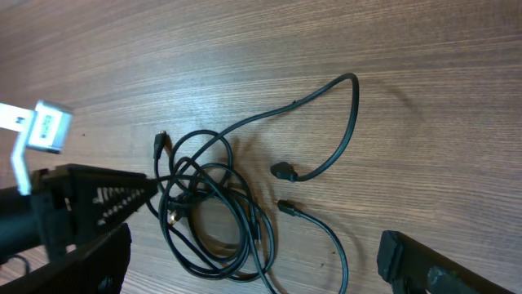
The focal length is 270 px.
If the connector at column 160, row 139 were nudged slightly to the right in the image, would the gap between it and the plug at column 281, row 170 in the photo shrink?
yes

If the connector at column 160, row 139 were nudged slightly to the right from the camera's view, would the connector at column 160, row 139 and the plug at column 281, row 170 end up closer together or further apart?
closer together

